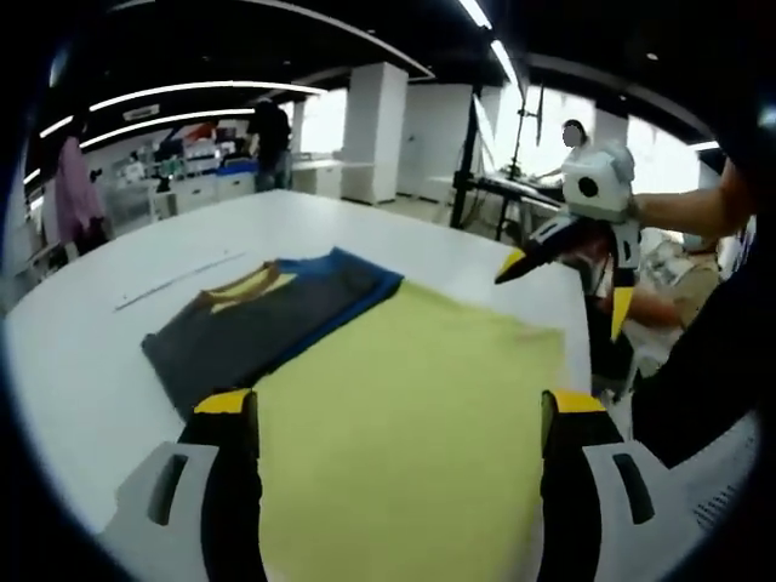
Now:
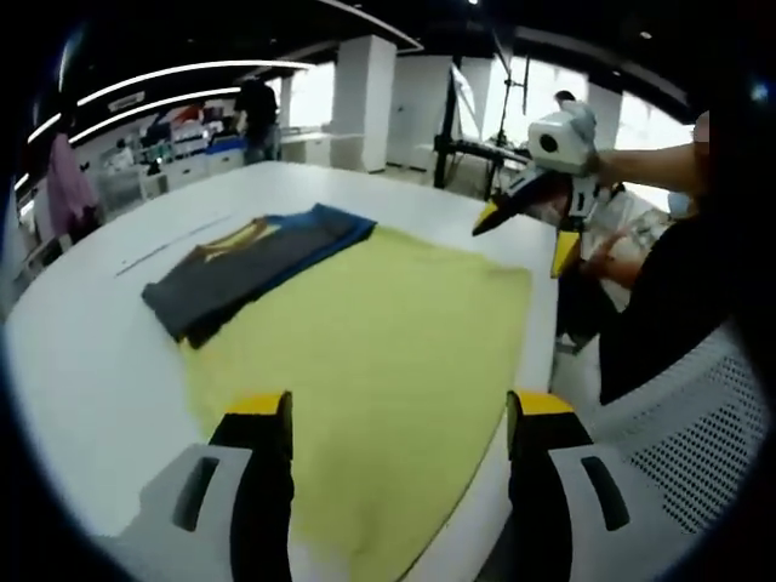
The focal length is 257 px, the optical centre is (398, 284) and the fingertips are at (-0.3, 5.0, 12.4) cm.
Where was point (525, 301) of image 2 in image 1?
[560, 370]
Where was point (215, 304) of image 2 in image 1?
[224, 376]
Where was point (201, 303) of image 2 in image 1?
[208, 371]
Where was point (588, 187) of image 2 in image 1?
[631, 235]
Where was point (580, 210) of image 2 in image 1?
[628, 260]
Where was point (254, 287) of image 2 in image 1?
[269, 358]
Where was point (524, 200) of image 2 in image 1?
[554, 247]
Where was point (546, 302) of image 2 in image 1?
[579, 368]
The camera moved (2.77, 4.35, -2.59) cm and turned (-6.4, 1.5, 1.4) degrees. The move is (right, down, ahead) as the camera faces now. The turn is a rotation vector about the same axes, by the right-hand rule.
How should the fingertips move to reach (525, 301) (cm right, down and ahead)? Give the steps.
Match in image 1: (560, 370)
Lens distortion: too large to triangulate
Depth ≈ 27.3 cm
Right of the camera ≈ 14.7 cm
Down from the camera ≈ 1.9 cm
Offset = (right, down, depth) − fingertips = (14.7, 1.9, 27.3) − (-0.3, 5.0, 12.4) = (15.0, -3.1, 14.9) cm
Between the fingers? no
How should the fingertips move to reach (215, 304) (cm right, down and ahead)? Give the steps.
Match in image 1: (224, 376)
Lens distortion: too large to triangulate
Depth ≈ 20.6 cm
Right of the camera ≈ -18.1 cm
Down from the camera ≈ 2.0 cm
Offset = (right, down, depth) − fingertips = (-18.1, 2.0, 20.6) − (-0.3, 5.0, 12.4) = (-17.8, -3.0, 8.2) cm
Between the fingers? no
